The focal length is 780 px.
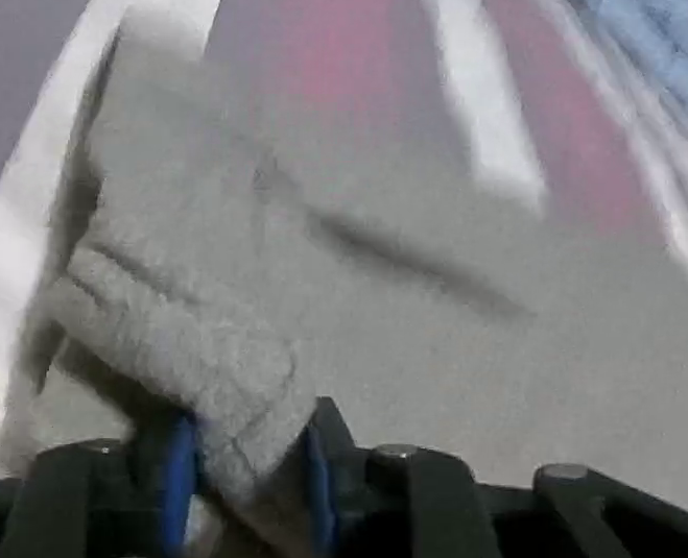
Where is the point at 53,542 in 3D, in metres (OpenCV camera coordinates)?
(-0.031, 0.029, 0.077)

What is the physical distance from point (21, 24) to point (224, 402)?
170 mm

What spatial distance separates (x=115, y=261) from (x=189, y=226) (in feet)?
0.095

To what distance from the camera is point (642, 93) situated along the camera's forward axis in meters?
0.801

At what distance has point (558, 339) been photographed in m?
0.290

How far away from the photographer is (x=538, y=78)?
56.0 cm

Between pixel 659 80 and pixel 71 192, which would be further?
pixel 659 80

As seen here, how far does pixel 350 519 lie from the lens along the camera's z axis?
0.102 m

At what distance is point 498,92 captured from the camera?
48.4cm

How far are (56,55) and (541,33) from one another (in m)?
0.544

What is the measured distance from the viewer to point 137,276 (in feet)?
0.534

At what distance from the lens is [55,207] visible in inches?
7.73

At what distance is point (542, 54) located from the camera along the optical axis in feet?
2.054

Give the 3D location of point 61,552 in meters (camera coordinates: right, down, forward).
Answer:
(-0.029, 0.029, 0.075)

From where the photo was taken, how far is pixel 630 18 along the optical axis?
89.8 cm

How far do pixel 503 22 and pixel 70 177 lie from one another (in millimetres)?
502

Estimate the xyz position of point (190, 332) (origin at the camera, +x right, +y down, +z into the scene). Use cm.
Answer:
(-3.0, 1.1, 15.3)

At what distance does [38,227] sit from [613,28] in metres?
0.877

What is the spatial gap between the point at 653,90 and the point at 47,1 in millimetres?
784
